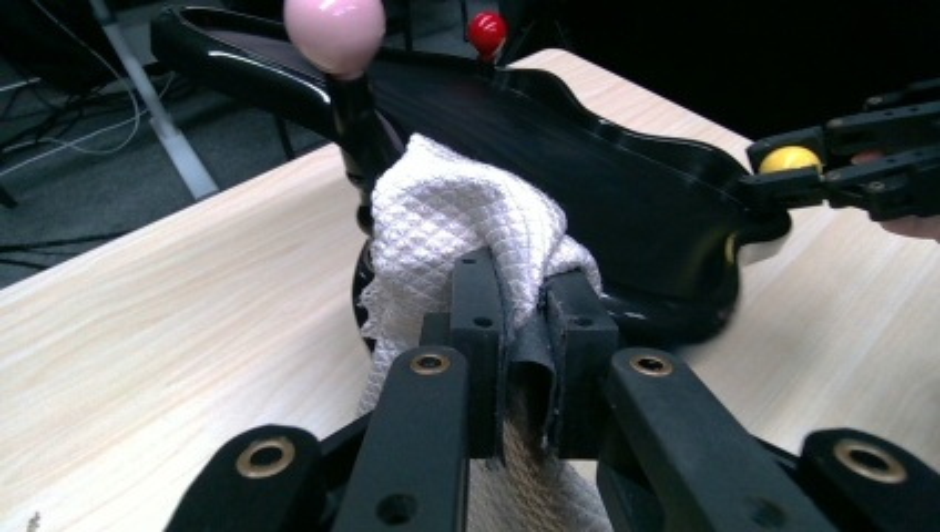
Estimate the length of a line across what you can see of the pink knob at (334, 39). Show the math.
Physical size ≈ 2.9 cm
Edge pixels: (291, 39), (382, 39)
Size in pixels = 382 − 291 = 91 px
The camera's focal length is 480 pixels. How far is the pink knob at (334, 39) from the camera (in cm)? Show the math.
Distance = focal length × physical size / size in pixels = 480 × 2.9 / 91 = 15.3 cm
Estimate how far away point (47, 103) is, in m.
1.686
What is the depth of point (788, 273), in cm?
41.2
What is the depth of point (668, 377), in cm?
6.9
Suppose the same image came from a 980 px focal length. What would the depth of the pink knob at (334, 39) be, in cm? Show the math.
Distance = focal length × physical size / size in pixels = 980 × 2.9 / 91 = 31.2 cm
